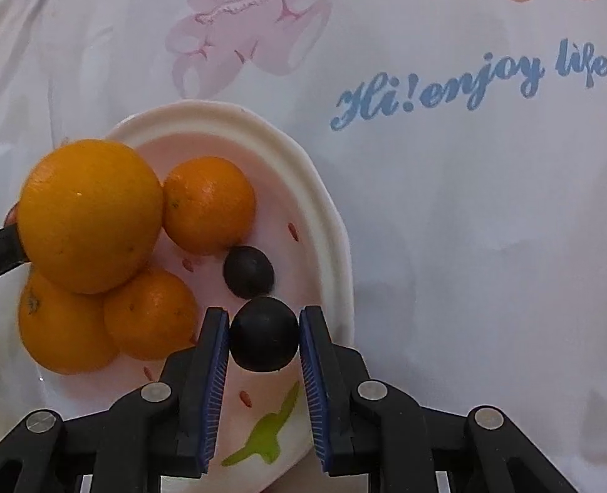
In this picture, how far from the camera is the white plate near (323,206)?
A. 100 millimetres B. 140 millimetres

B. 140 millimetres

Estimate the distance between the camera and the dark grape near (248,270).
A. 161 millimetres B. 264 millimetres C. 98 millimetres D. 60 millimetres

A. 161 millimetres

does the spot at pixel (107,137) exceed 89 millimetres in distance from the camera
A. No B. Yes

B. Yes

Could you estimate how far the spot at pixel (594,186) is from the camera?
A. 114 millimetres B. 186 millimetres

A. 114 millimetres

